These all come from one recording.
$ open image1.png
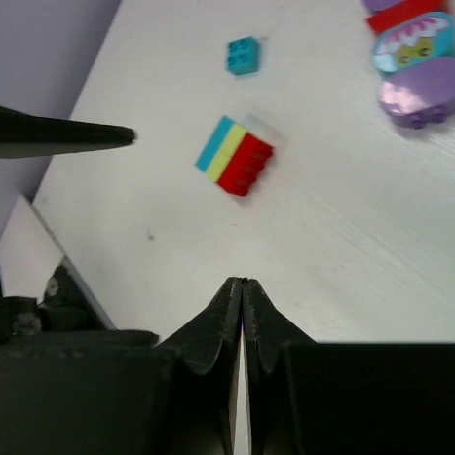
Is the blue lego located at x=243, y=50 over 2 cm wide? Yes.
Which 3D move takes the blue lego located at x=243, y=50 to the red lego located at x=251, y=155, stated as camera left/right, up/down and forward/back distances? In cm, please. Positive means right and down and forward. [0.9, 11.8, -2.7]
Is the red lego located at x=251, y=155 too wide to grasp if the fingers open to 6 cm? No.
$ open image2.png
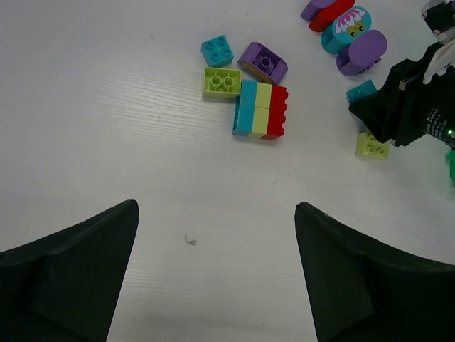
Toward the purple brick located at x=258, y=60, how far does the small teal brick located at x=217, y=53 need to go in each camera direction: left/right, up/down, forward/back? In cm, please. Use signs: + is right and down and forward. [5.3, 0.4, 1.1]
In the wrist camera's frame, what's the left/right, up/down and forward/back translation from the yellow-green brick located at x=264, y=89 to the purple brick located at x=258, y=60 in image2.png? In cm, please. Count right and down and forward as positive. [-0.6, -4.3, 1.7]
